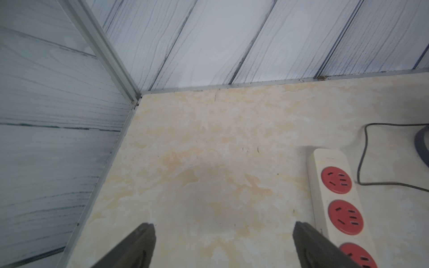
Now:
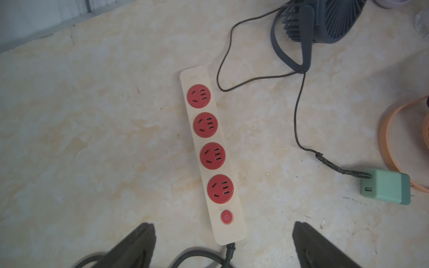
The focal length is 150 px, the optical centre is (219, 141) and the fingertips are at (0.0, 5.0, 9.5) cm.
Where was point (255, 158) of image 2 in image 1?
out of view
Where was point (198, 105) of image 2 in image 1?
[336, 189]
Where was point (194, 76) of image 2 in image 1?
[330, 158]
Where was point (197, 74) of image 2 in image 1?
[334, 156]
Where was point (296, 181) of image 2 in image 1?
out of view
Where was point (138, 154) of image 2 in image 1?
[244, 213]
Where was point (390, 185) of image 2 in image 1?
out of view
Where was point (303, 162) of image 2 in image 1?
out of view
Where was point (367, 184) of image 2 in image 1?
out of view
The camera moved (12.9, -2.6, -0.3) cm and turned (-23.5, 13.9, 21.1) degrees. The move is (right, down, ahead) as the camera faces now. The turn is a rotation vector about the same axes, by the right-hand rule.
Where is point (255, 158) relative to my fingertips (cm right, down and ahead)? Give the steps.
Same point in image 1: out of view, so can't triangulate
Depth ≈ 24.3 cm
Right of the camera ≈ 5.7 cm
Down from the camera ≈ 2.5 cm
From the fingertips = (right, down, depth) − fingertips = (5.7, 2.5, 24.3) − (0.0, 5.0, 9.5) = (5.7, -2.5, 14.8) cm
Between the fingers? no
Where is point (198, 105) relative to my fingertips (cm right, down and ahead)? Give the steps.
Same point in image 1: (336, 189)
Lens distortion: small
Corrected for the turn = (336, 189) rotated by (23.5, -13.9, -21.1) degrees = (284, 92)
Disparity in x = 284 − 198 = 86 px
Pixels from centre = 284 − 219 = 65 px
Depth = (focal length × move right − pixels from centre × move ahead) ÷ disparity = (150 × 12.9 − 65 × (-0.3)) ÷ 86 = (1935 − (-19.5)) ÷ 86 = 1954.5 ÷ 86 = 22.7 cm
Right of the camera ≈ -3.2 cm
Down from the camera ≈ -5.2 cm
From the fingertips = (right, down, depth) − fingertips = (-3.2, -5.2, 22.7) − (0.0, 5.0, 9.5) = (-3.2, -10.2, 13.2) cm
Between the fingers? no
